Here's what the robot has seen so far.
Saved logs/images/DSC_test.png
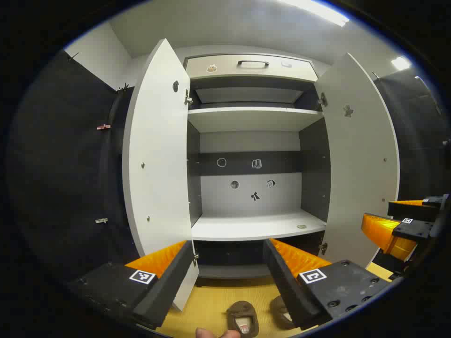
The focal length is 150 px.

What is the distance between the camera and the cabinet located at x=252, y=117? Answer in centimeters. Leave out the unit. 52.8
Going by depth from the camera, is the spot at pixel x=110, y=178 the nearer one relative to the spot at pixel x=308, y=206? No.
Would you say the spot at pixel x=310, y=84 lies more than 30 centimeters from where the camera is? Yes.
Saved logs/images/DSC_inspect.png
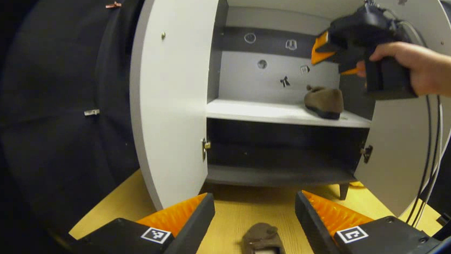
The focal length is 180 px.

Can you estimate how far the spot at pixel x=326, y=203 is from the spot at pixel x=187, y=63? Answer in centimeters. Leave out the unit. 28.6
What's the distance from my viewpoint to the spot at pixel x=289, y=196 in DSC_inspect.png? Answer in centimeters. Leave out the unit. 53.2
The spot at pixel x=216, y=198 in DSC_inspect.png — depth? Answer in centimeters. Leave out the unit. 54.4
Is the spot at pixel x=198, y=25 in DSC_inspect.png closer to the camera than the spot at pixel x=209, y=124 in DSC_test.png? Yes.
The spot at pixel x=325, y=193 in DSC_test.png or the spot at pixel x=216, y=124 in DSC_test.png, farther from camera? spot at pixel x=216, y=124 in DSC_test.png
